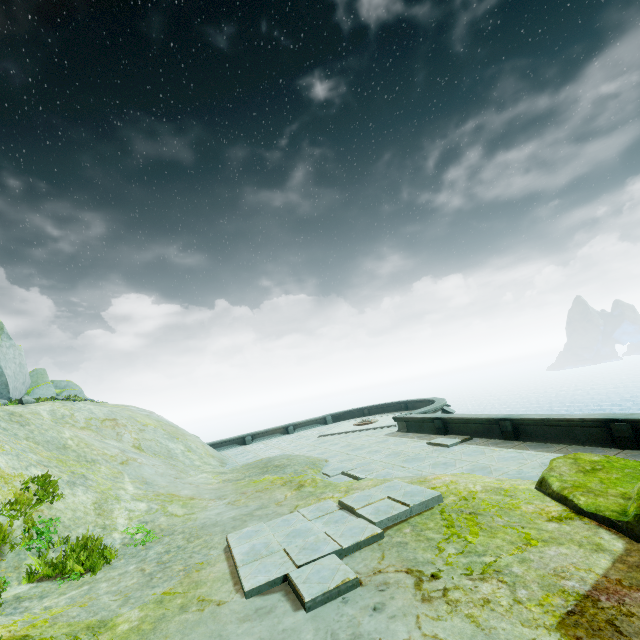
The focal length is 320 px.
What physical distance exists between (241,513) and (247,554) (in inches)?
113

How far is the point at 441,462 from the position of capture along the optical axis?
1126 centimetres

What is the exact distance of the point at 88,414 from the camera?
1631 centimetres

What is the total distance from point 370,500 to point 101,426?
15.3 metres

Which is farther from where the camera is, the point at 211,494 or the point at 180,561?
the point at 211,494

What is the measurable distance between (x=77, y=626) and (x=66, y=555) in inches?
109

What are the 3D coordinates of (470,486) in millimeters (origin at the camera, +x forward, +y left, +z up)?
(7027, -3305, -3656)

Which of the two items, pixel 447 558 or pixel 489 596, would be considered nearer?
pixel 489 596

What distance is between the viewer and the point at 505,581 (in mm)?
3922

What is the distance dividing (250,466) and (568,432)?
1273 cm

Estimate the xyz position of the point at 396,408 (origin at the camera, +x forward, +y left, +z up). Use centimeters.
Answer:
(2889, -691, -799)

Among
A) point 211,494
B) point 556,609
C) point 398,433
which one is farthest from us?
point 398,433

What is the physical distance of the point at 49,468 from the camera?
28.7 feet

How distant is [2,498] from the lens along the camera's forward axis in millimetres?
7191

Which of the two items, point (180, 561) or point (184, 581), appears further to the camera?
point (180, 561)

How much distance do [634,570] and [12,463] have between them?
12.2 metres

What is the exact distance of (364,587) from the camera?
172 inches

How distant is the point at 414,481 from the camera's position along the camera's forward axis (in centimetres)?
807

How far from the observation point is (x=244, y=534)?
654 cm

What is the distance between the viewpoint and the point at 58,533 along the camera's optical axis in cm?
718

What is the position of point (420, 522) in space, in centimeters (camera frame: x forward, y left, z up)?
(585, -184, -370)

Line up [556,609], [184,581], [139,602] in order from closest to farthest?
[556,609] < [139,602] < [184,581]

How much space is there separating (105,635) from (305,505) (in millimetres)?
4421
